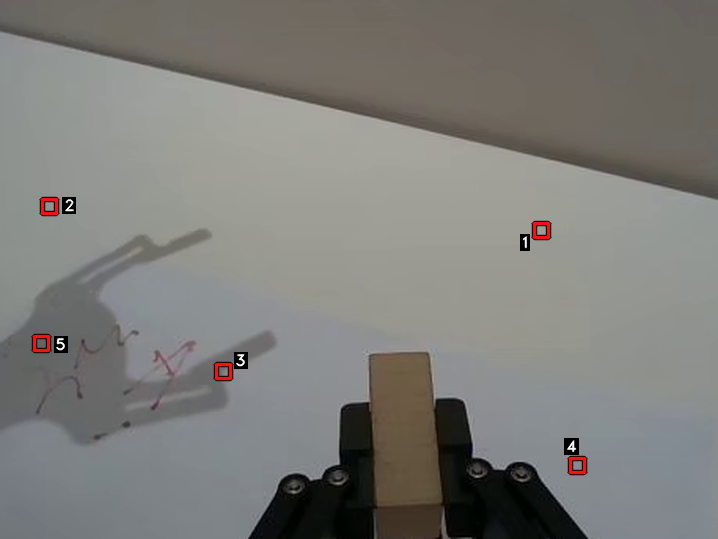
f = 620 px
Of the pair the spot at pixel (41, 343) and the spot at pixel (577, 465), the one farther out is the spot at pixel (41, 343).
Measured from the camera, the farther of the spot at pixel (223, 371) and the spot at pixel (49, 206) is the spot at pixel (49, 206).
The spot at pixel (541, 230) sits 30 cm from the camera.
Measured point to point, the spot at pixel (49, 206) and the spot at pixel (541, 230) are 27 cm apart.
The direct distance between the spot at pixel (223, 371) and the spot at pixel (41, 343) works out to 9 cm.
